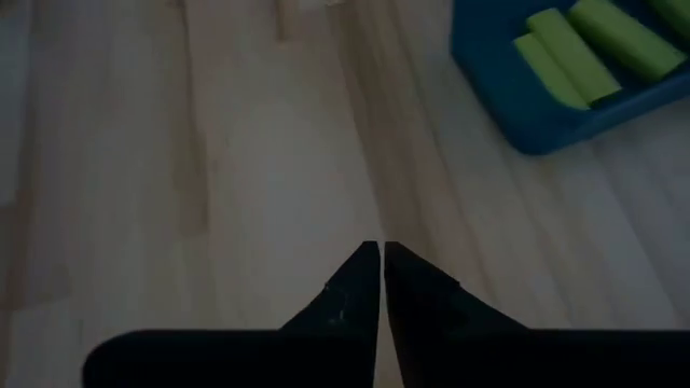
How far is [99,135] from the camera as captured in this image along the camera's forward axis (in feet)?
0.869

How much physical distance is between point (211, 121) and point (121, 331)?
152 millimetres

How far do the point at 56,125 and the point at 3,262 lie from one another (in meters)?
0.106

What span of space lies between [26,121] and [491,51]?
1.145 ft

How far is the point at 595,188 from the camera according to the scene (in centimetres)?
21.6

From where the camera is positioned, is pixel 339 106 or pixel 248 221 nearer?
pixel 248 221

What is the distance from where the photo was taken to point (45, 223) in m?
0.245

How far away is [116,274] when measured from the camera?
0.229m

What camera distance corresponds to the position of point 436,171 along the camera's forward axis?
230 mm

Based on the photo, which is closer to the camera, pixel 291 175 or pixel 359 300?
pixel 359 300

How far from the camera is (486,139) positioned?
234 millimetres

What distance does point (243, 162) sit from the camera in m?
0.246

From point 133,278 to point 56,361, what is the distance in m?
0.064

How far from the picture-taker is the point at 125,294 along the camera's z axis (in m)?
0.224

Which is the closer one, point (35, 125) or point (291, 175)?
point (291, 175)

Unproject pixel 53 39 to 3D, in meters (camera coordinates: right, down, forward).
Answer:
(-0.256, -0.136, 0.302)

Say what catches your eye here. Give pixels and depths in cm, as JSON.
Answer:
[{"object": "lime blocks", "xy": [584, 50], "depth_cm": 22.9}]

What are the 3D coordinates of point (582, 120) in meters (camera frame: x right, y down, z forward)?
(0.117, -0.038, 0.173)
